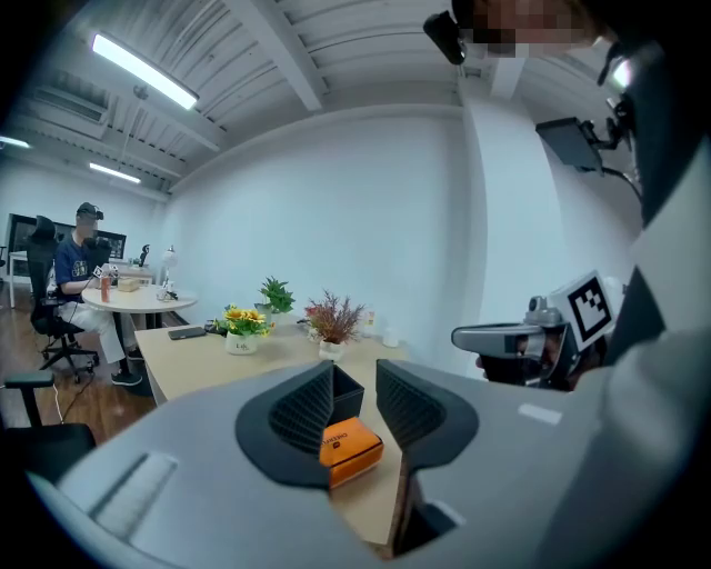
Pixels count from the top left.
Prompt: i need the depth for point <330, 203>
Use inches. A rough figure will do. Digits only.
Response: 50

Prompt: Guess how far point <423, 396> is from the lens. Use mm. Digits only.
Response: 66

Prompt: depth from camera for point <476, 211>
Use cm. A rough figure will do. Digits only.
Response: 94

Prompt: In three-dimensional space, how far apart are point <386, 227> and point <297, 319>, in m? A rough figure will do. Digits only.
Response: 0.95

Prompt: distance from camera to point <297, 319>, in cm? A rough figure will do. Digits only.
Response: 122

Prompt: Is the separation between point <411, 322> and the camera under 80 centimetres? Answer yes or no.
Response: no

